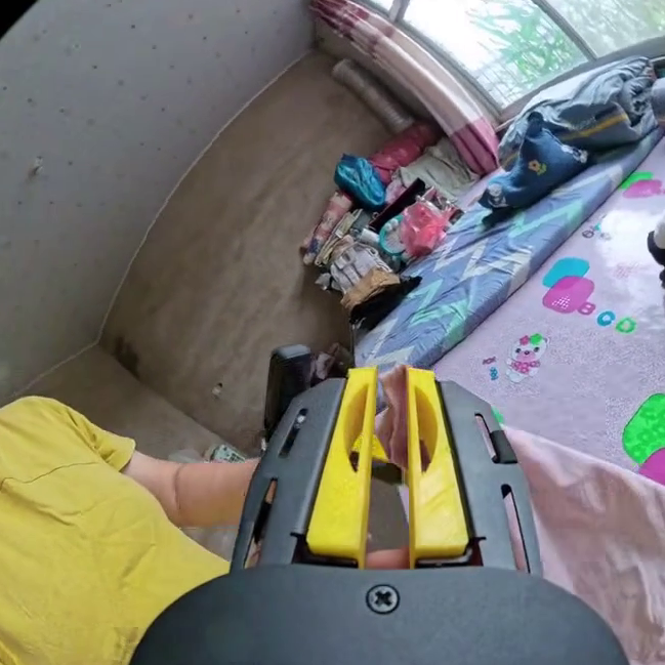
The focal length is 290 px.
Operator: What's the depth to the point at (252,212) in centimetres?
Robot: 290 centimetres
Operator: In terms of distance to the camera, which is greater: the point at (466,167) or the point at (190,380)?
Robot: the point at (190,380)
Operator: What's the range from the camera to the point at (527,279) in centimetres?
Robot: 75 centimetres
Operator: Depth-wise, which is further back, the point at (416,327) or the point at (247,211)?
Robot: the point at (247,211)
